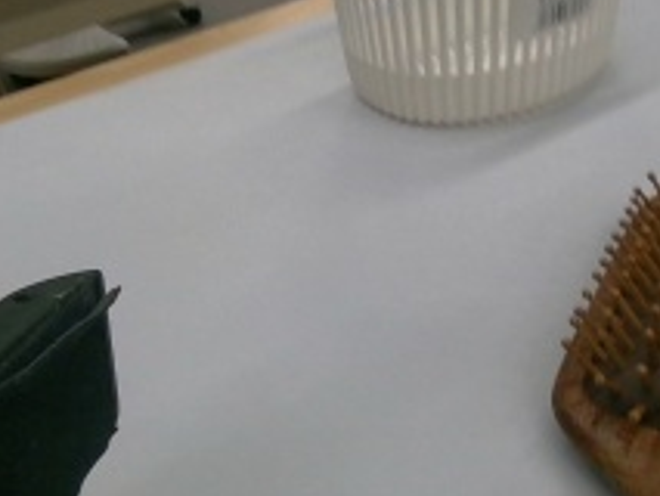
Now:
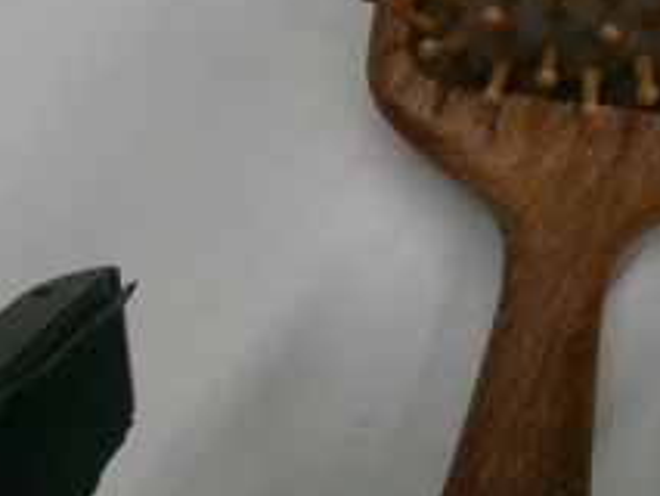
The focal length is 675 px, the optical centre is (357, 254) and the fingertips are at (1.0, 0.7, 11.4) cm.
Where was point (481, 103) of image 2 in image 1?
[624, 426]
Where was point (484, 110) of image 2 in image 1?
[626, 430]
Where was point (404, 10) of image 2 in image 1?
[585, 360]
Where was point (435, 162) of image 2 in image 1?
[586, 457]
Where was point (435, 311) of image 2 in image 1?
out of view
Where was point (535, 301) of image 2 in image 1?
out of view
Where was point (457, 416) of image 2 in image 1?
out of view
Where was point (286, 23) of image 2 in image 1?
[503, 355]
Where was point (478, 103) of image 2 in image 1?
[622, 427]
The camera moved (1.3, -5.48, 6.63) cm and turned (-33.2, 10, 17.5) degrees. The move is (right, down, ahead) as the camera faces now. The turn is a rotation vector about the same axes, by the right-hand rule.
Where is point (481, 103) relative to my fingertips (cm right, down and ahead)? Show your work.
In image 1: (624, 426)
Lens distortion: small
With the camera's turn undone = (624, 426) rotated by (33.2, -10, -17.5) degrees = (482, -43)
Disparity in y = -43 − 103 = -146 px
Pixels from centre = -43 − 254 = -297 px
Depth = (focal length × move down − pixels from centre × move ahead) ÷ disparity = (675 × (-5.48) − (-297) × 6.63) ÷ (-146) = (-3699 − (-1969.11)) ÷ (-146) = -1729.89 ÷ (-146) = 11.8 cm
Right of the camera = (x − centre x) × depth ÷ focal length = (481 − 357) × 11.8 ÷ 675 = 2.2 cm
Down from the camera = (y − centre y) × depth ÷ focal length = (103 − 254) × 11.8 ÷ 675 = -2.6 cm
Offset = (right, down, depth) − fingertips = (2.2, -2.6, 11.8) − (1.0, 0.7, 11.4) = (1.2, -3.3, 0.4) cm
Between the fingers? no
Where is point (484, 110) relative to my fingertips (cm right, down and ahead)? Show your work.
In image 1: (626, 430)
Lens distortion: small
With the camera's turn undone = (626, 430) rotated by (33.2, -10, -17.5) degrees = (485, -40)
Disparity in y = -40 − 110 = -150 px
Pixels from centre = -40 − 254 = -294 px
Depth = (focal length × move down − pixels from centre × move ahead) ÷ disparity = (675 × (-5.48) − (-294) × 6.63) ÷ (-150) = (-3699 − (-1949.22)) ÷ (-150) = -1749.78 ÷ (-150) = 11.7 cm
Right of the camera = (x − centre x) × depth ÷ focal length = (484 − 357) × 11.7 ÷ 675 = 2.2 cm
Down from the camera = (y − centre y) × depth ÷ focal length = (110 − 254) × 11.7 ÷ 675 = -2.5 cm
Offset = (right, down, depth) − fingertips = (2.2, -2.5, 11.7) − (1.0, 0.7, 11.4) = (1.2, -3.2, 0.3) cm
Between the fingers? no
